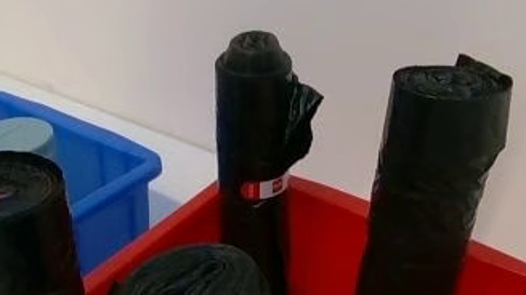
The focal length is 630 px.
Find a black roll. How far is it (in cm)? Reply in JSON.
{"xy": [445, 137], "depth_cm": 25.1}
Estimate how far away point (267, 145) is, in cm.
30.9
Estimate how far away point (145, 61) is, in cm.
54.7
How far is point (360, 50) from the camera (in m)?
0.41
